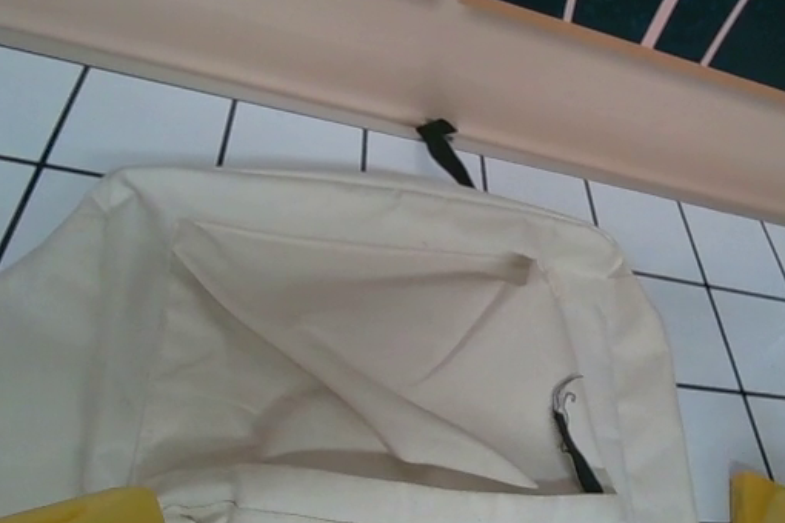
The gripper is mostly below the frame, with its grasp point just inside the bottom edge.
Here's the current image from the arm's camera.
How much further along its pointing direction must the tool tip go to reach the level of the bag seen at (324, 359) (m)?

About 0.192 metres, forward only.

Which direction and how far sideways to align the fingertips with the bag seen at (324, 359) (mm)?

Approximately 69 millimetres left.

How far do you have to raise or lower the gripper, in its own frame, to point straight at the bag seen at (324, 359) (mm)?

Move the gripper 92 millimetres down.

